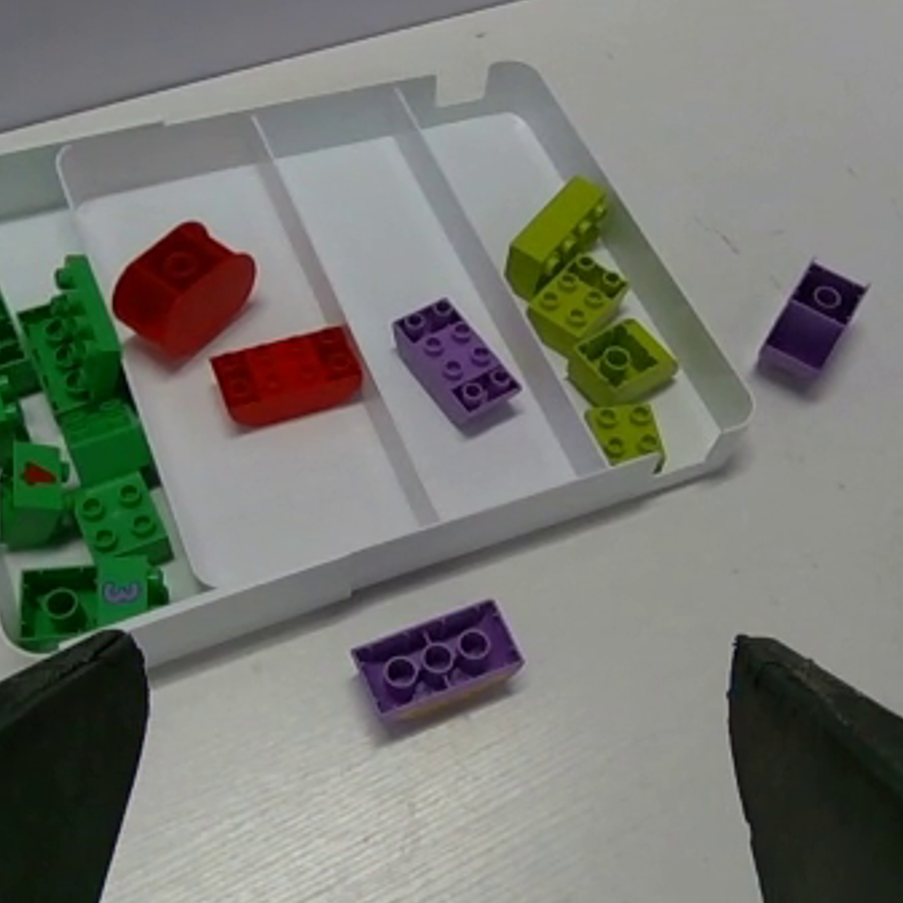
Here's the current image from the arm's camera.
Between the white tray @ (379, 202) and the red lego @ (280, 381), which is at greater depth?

The white tray

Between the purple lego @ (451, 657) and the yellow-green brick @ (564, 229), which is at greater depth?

The yellow-green brick

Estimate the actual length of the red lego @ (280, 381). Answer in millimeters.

63 mm

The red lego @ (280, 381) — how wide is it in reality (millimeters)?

35 mm

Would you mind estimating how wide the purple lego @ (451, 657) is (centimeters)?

3.5 cm

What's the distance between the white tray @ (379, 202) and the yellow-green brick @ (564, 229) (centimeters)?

10.6 cm

